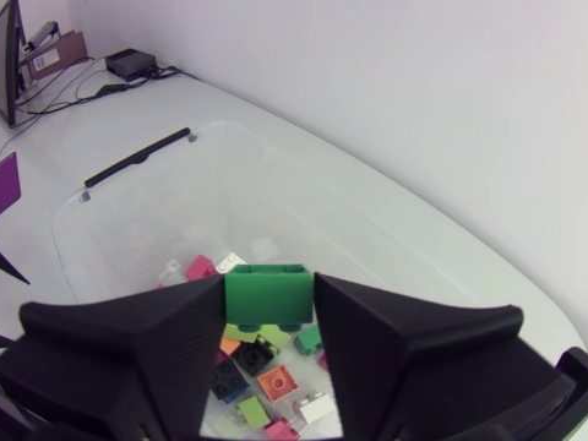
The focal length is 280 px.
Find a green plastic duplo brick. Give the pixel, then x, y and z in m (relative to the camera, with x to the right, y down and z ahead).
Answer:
(268, 294), at (-0.011, 0.034, 0.126)

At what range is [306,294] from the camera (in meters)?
0.127

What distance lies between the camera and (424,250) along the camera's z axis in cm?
39.8

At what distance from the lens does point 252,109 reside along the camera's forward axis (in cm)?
60.2

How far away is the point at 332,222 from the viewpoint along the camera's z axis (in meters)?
0.212

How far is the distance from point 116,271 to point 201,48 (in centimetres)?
66.1

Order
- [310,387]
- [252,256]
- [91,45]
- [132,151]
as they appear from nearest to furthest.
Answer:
1. [310,387]
2. [252,256]
3. [132,151]
4. [91,45]

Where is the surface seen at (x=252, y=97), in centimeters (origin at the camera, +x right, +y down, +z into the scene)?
(-9.7, -29.7, 62.3)

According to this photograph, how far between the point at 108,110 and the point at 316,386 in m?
0.759

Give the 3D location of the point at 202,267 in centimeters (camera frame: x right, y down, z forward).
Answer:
(-10.5, 5.5, 30.8)

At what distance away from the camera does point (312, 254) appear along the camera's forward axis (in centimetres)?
24.5

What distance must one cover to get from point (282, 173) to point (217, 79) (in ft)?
1.925

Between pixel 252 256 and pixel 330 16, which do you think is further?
pixel 330 16

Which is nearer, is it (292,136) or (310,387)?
(310,387)

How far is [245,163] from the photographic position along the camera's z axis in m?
0.251

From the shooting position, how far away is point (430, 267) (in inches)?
6.59

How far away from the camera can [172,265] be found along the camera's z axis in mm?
294

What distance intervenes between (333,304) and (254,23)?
59.8 cm
